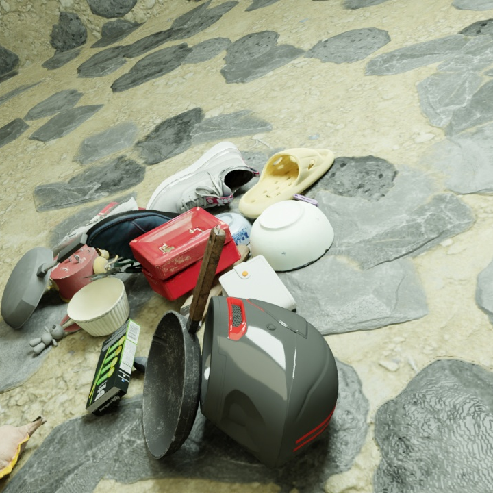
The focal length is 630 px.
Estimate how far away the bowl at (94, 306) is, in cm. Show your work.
Edge pixels: (67, 307), (129, 307)
Real size across the view ≈ 11.6 cm
Apparent size = 129 − 67 = 62 px
Distance from the camera = focal length × real size / apparent size = 630 × 11.6 / 62 = 117.9 cm
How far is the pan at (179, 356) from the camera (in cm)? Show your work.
Edge pixels: (210, 233), (174, 451)
Real size across the view ≈ 29.8 cm
Apparent size = √((210 − 174)² + (451 − 233)²) = 221 px
Distance from the camera = focal length × real size / apparent size = 630 × 29.8 / 221 = 85.0 cm
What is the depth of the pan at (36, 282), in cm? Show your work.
Edge pixels: (82, 232), (12, 327)
Real size across the view ≈ 23.1 cm
Apparent size = √((82 − 12)² + (327 − 232)²) = 118 px
Distance from the camera = focal length × real size / apparent size = 630 × 23.1 / 118 = 123.3 cm
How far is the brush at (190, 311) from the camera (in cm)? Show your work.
Edge pixels: (186, 300), (195, 332)
Real size across the view ≈ 5.7 cm
Apparent size = √((195 − 186)² + (332 − 300)²) = 33 px
Distance from the camera = focal length × real size / apparent size = 630 × 5.7 / 33 = 108.8 cm
